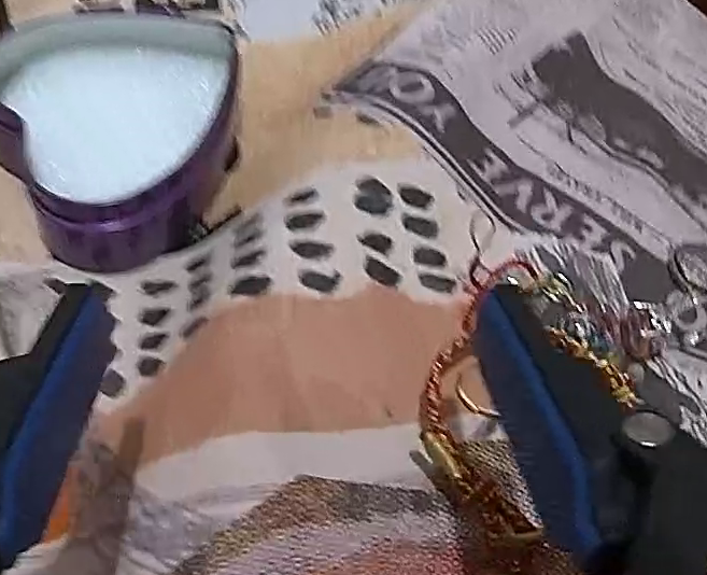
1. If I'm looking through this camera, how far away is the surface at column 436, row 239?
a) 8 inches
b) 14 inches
a
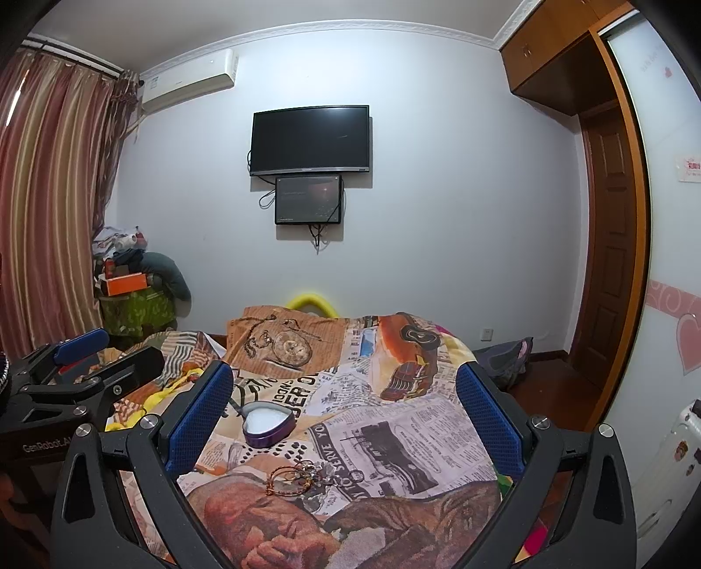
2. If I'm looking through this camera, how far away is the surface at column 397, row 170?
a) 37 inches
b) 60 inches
b
